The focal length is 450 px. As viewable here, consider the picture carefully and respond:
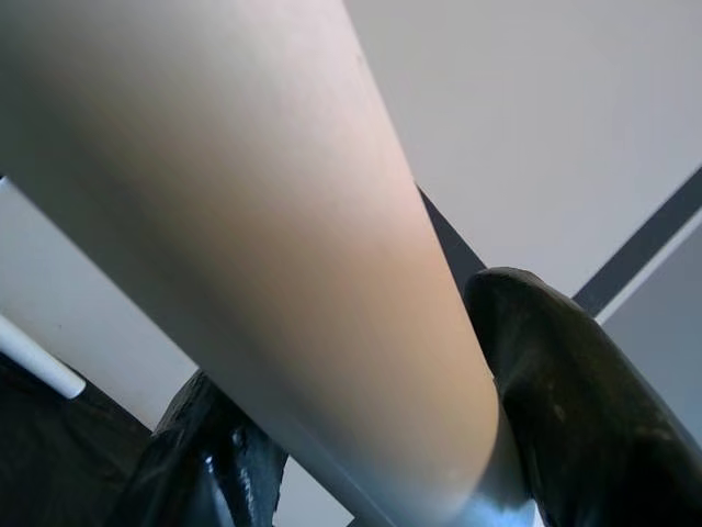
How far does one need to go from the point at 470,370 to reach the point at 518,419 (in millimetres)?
12

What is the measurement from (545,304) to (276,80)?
0.170 ft

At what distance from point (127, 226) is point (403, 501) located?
0.173ft

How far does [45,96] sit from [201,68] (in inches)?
0.65

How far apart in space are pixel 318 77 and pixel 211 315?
34mm

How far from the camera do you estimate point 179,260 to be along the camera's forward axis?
0.185 feet

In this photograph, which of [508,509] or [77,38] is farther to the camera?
[508,509]

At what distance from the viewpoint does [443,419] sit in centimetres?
5.9

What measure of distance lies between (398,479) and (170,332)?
39 mm

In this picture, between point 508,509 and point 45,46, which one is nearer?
point 45,46

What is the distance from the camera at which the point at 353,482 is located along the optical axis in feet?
0.20

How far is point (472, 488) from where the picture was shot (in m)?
0.06

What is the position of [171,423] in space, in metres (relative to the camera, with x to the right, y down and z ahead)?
(-0.028, 0.026, 0.069)

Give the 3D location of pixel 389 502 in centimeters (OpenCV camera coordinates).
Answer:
(0.6, 3.5, 6.3)

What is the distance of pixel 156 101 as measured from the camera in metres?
0.05

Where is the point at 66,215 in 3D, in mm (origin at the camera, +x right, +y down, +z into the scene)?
(-37, -5, 57)

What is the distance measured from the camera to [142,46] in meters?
0.05

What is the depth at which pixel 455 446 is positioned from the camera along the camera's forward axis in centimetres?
6.0

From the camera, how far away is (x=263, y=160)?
2.08 inches

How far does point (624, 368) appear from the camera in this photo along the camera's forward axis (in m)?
0.06
